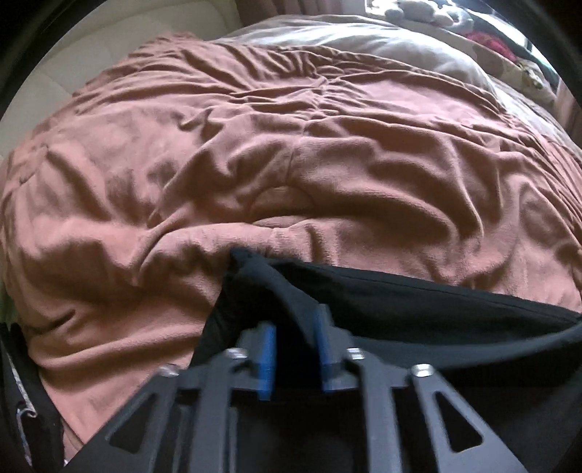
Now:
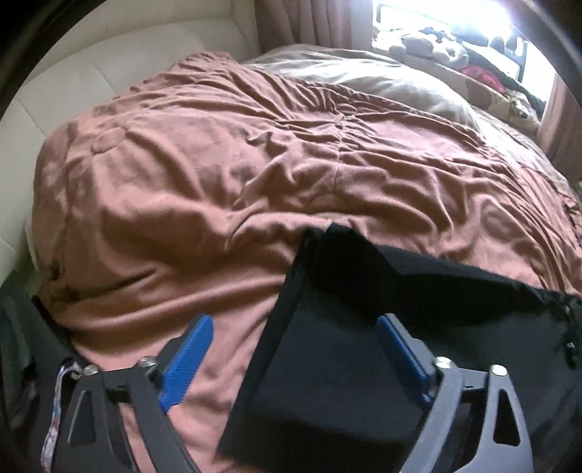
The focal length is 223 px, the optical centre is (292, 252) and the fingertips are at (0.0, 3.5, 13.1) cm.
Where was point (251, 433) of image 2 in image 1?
out of view
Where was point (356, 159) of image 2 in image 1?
[329, 128]
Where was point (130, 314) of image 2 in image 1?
[63, 357]
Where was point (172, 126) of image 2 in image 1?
[89, 131]
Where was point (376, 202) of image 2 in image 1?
[356, 194]
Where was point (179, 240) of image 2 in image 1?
[87, 276]
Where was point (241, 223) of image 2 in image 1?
[151, 247]
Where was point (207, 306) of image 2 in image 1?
[120, 357]
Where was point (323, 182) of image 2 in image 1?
[272, 168]
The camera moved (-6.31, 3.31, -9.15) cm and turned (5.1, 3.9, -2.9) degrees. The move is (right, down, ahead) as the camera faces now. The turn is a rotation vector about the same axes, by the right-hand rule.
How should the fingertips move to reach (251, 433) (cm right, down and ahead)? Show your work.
Match in image 1: out of view, so can't triangulate
Depth ≈ 12.9 cm
Right of the camera ≈ -3.2 cm
Down from the camera ≈ 14.1 cm
From the fingertips = (right, down, depth) − fingertips = (-3.2, 14.1, 12.9) − (0.0, 3.5, 13.1) = (-3.2, 10.6, -0.2) cm
Between the fingers? no
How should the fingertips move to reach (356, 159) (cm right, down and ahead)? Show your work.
Match in image 1: (329, 128)
Lens distortion: too large to triangulate
Depth ≈ 28.5 cm
Right of the camera ≈ 9.0 cm
Down from the camera ≈ -13.0 cm
From the fingertips = (right, down, depth) − fingertips = (9.0, -13.0, 28.5) − (0.0, 3.5, 13.1) = (9.0, -16.5, 15.4) cm
Between the fingers? no
